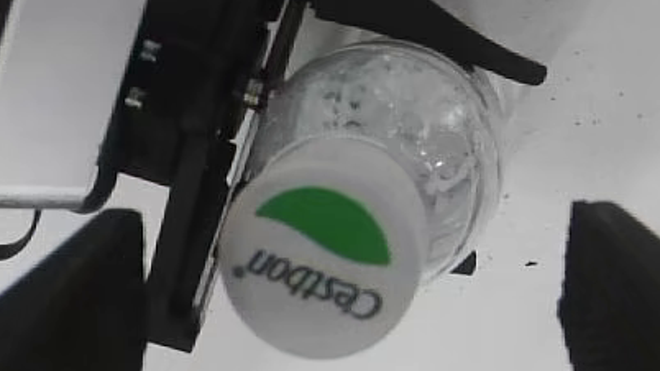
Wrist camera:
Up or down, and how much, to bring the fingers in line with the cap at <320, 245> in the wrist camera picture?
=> Estimate: 0.003 meters up.
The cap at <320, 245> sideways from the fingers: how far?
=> 0.005 meters left, approximately.
